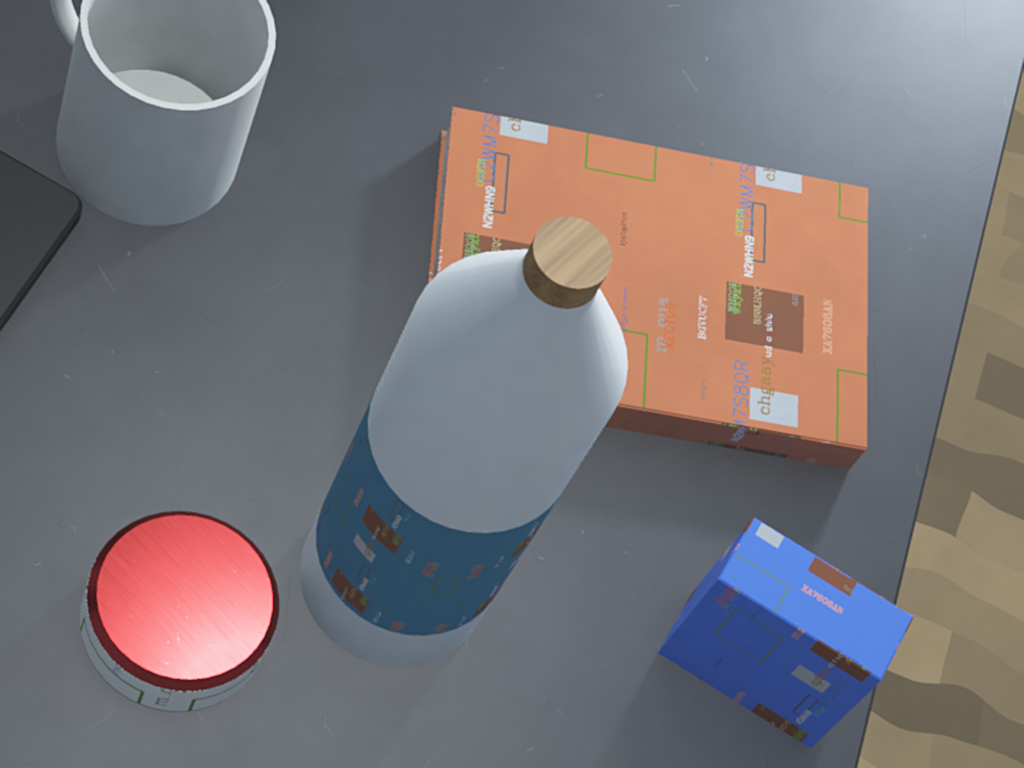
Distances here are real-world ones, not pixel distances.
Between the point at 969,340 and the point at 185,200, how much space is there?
99.5cm

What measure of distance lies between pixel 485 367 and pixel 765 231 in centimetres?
38.0

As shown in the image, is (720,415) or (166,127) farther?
(720,415)

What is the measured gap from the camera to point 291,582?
49.54 inches

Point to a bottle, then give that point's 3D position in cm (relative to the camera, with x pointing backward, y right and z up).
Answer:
[466,446], at (-105.7, -1.7, -2.4)

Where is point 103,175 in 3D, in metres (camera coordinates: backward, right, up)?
(-1.294, -0.192, 0.098)

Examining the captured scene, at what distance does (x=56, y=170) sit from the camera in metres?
1.324

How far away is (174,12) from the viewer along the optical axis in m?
1.313

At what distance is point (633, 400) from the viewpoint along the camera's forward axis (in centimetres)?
131.9

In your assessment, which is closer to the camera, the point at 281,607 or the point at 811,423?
the point at 281,607

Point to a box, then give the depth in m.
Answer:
[785,634], 1.217 m

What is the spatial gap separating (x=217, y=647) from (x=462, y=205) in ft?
0.886

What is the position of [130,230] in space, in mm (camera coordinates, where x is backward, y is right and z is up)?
(-1319, -183, 74)

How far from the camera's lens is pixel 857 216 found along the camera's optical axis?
4.594 ft

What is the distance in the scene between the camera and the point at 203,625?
1.200 meters

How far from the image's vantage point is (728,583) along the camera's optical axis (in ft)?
3.969

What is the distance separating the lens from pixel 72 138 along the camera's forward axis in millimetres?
1295

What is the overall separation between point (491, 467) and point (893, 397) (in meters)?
0.378
